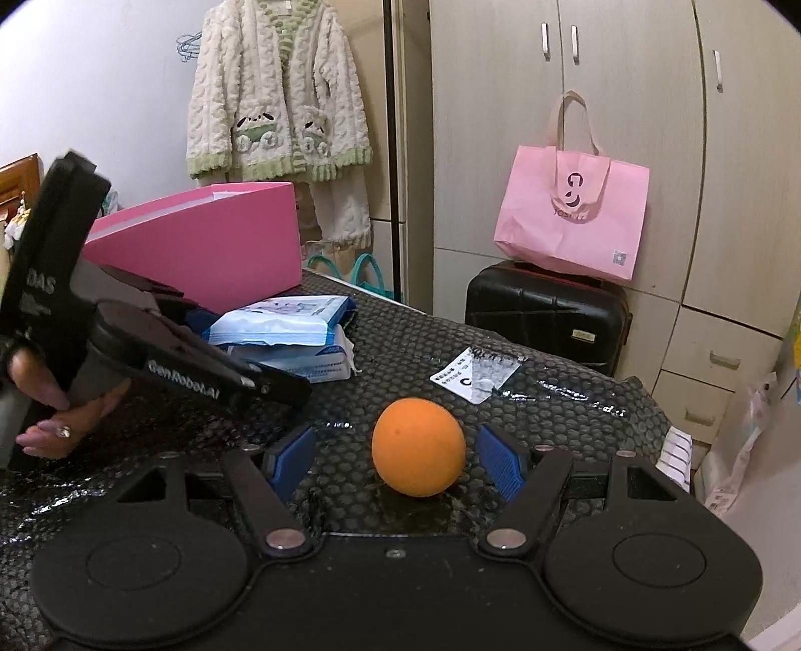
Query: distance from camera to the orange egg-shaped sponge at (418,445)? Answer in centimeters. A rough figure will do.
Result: 14 centimeters or so.
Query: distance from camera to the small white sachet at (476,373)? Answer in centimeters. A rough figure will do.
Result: 23 centimeters or so.
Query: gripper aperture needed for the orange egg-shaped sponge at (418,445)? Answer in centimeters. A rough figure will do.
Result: 4 centimeters wide.
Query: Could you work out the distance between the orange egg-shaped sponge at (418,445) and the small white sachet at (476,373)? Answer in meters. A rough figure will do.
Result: Around 0.10 meters.
